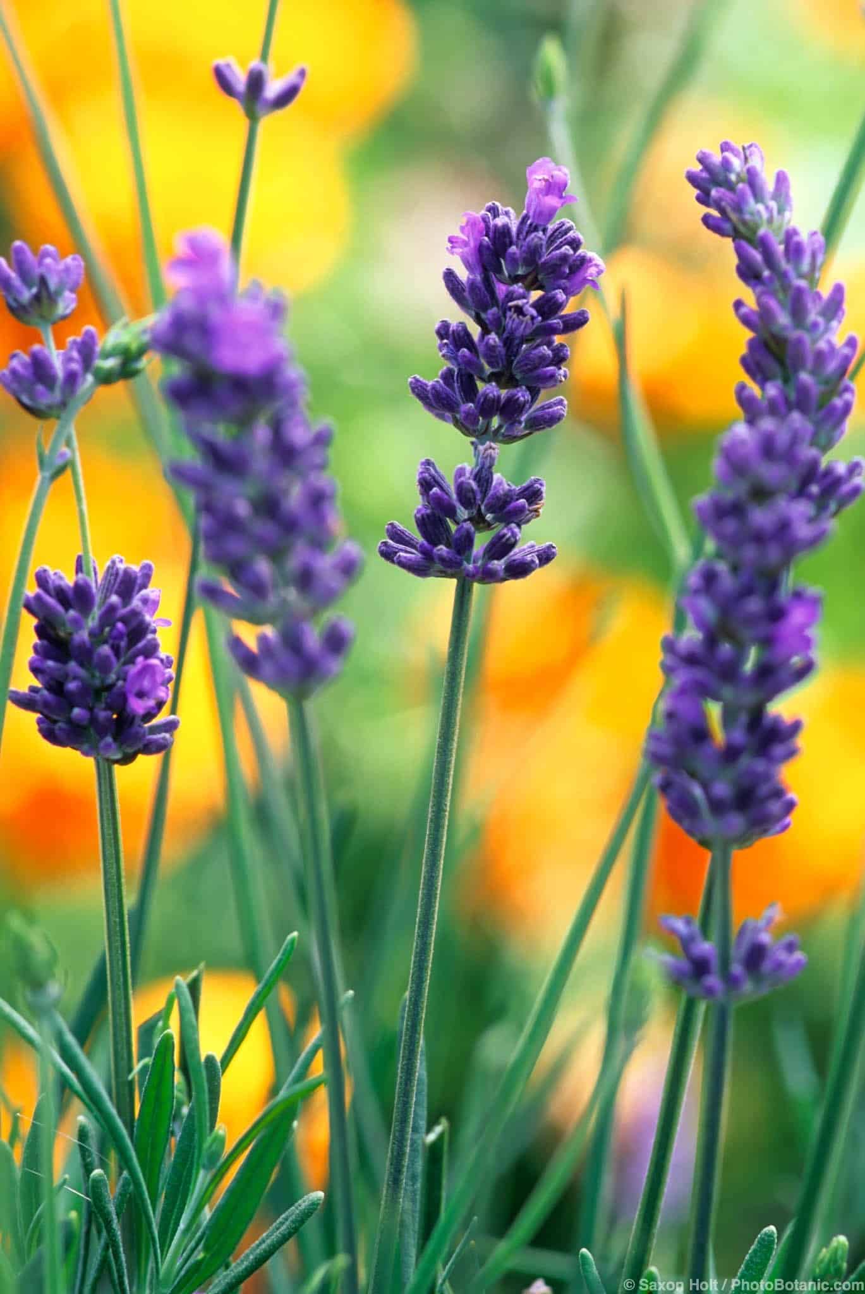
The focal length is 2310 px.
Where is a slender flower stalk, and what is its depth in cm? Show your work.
Location: (618, 1023)
Opposite edges: (587, 1245), (653, 791)
Size in pixels = sqrt((653 - 587)**2 + (1245 - 791)**2) = 459 px
Real size ~ 5.5 cm
Distance from the camera = focal length * real size / size in pixels = 2310 * 5.5 / 459 = 27.7 cm
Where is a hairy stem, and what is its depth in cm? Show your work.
Location: (711, 1085)
Opposite edges: (695, 1286), (726, 848)
Size in pixels = sqrt((726 - 695)**2 + (1286 - 848)**2) = 439 px
Real size ~ 3.8 cm
Distance from the camera = focal length * real size / size in pixels = 2310 * 3.8 / 439 = 20.0 cm
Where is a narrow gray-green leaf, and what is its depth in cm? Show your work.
Location: (107, 1119)
Opposite edges: (55, 1011), (158, 1262)
Size in pixels = sqrt((158 - 55)**2 + (1262 - 1011)**2) = 271 px
Real size ~ 2.5 cm
Distance from the camera = focal length * real size / size in pixels = 2310 * 2.5 / 271 = 21.3 cm
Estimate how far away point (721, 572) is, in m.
0.186
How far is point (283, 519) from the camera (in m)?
0.176
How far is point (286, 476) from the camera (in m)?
0.176
